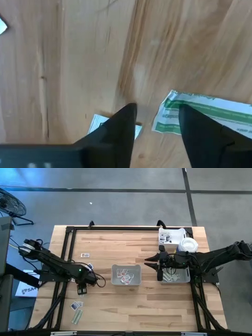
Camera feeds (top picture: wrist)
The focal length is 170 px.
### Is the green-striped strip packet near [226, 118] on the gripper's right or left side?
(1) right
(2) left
1

